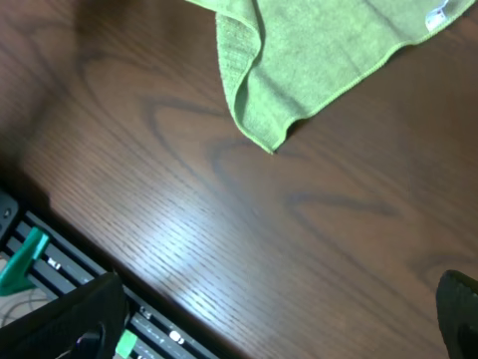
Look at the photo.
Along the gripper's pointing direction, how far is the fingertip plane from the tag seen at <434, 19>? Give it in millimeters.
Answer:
around 292 millimeters
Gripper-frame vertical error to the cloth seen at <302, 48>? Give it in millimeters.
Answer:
54 millimeters up
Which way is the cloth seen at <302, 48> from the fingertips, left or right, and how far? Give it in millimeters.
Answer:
26 millimeters right
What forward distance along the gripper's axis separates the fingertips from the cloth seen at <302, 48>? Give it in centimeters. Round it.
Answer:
around 30 centimeters
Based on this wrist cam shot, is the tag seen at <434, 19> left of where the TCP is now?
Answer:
nope
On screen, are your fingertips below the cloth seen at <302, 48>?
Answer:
yep
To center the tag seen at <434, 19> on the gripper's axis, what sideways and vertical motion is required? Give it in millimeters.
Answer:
159 millimeters right; 82 millimeters up
